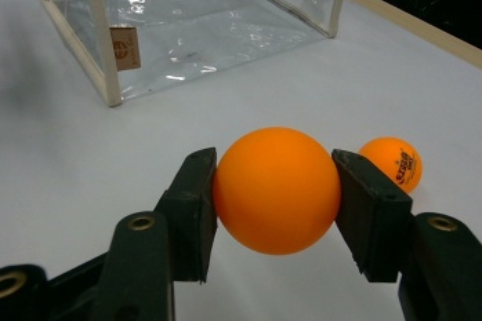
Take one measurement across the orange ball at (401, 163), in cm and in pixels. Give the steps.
Actual size: about 3.5 cm
Opposite edges: (373, 139), (420, 179)
Size in the image = sqrt((420 - 373)^2 + (179 - 139)^2) = 62 px
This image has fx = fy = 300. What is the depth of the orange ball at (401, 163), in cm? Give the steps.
Depth = focal length * actual size / size in the image = 300 * 3.5 / 62 = 16.9 cm
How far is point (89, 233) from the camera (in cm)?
16.5
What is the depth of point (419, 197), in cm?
20.1
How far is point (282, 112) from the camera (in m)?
0.245
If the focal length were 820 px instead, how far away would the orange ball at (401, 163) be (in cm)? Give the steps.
Depth = focal length * actual size / size in the image = 820 * 3.5 / 62 = 46.3 cm
